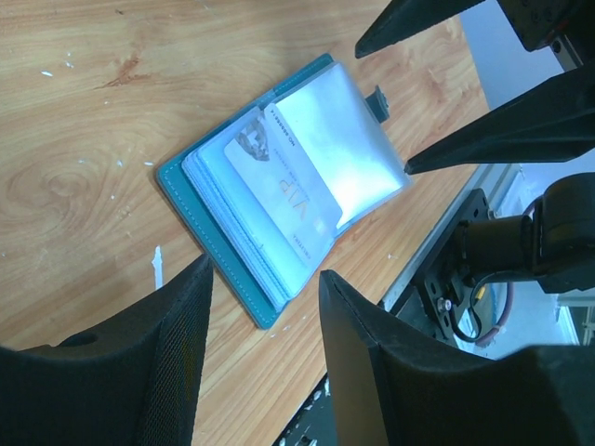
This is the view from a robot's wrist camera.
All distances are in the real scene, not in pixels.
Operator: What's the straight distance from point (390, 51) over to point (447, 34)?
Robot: It comes to 168 millimetres.
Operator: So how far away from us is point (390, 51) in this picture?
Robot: It's roughly 386 millimetres from the lens.
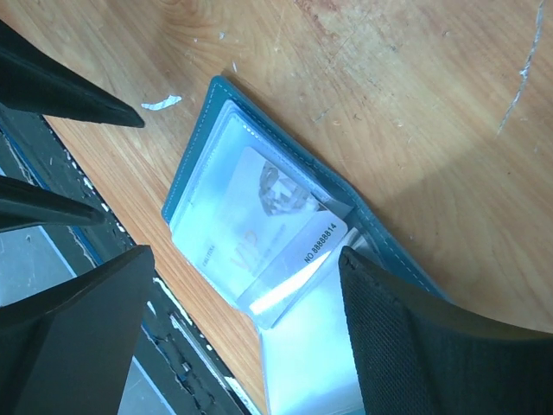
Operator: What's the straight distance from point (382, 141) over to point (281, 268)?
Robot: It comes to 71 millimetres.
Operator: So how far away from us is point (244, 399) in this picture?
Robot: It's roughly 262 millimetres from the lens.
